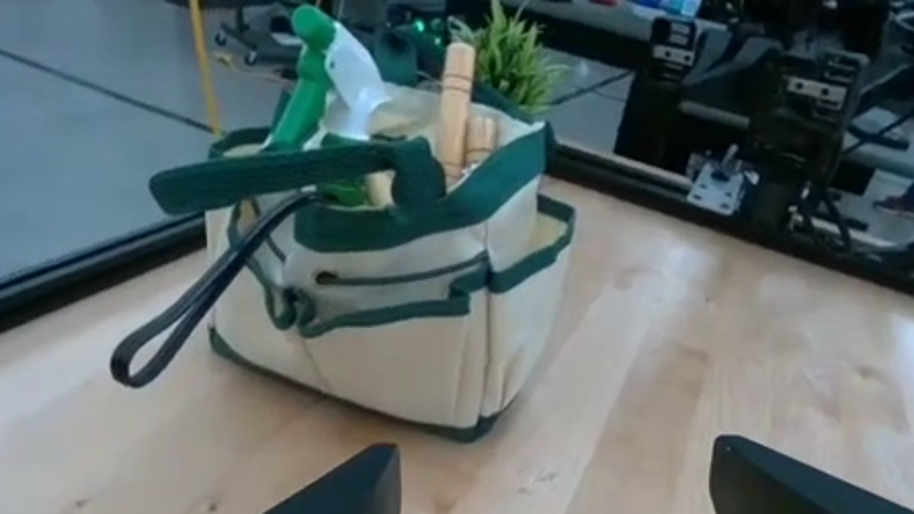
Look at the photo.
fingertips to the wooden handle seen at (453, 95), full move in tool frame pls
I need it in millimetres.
It's 32 millimetres left, 61 millimetres up and 293 millimetres forward.
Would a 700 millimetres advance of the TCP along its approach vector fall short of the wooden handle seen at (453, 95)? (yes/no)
No
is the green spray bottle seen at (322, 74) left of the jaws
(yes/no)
Yes
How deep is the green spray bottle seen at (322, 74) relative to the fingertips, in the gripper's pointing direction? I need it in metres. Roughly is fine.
Around 0.22 metres forward.
